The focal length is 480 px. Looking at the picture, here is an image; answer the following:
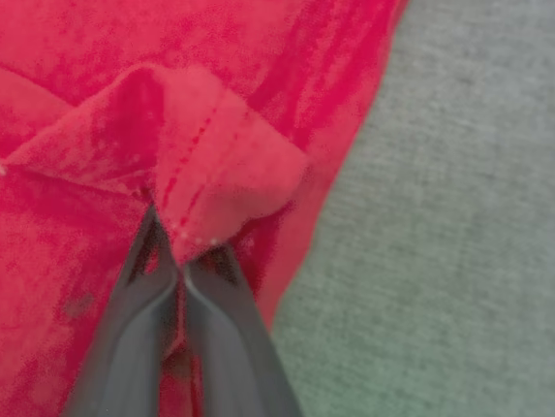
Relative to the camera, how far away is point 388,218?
105mm

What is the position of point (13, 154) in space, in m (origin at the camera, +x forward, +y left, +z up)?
(0.087, 0.053, 0.011)

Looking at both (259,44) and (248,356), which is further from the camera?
(259,44)

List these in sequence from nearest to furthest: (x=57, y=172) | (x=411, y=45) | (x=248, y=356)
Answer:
(x=248, y=356), (x=57, y=172), (x=411, y=45)

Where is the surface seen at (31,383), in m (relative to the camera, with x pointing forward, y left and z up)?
(0.086, 0.048, -0.034)

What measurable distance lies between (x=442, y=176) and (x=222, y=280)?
2.17 inches

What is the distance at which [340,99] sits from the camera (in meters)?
0.10

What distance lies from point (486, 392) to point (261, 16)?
90 mm

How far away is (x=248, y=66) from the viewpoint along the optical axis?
104mm

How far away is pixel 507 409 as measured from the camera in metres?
0.10

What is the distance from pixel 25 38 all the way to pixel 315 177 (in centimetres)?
7.3

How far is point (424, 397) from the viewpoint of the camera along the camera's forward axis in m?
0.10

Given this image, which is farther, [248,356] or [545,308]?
[545,308]

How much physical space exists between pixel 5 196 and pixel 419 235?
8.7cm

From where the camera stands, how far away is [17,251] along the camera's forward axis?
0.09m

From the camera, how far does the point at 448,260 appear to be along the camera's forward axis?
106 millimetres

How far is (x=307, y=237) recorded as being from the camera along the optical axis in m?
0.10

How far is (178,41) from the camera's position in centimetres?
10.3

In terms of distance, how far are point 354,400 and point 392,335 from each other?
0.049ft

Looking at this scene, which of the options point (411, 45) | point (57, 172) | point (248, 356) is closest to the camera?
point (248, 356)

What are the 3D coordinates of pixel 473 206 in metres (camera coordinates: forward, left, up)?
(0.108, -0.039, 0.001)

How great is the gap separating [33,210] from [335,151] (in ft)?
0.21

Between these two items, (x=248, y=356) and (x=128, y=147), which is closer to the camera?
(x=248, y=356)
